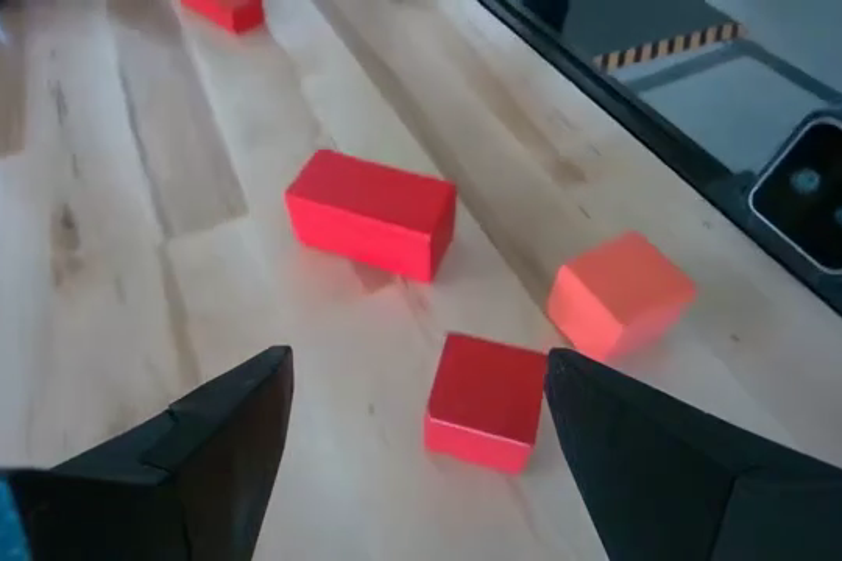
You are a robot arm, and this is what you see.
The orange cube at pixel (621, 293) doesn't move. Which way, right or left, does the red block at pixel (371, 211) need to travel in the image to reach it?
Right
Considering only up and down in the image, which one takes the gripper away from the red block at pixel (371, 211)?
Down
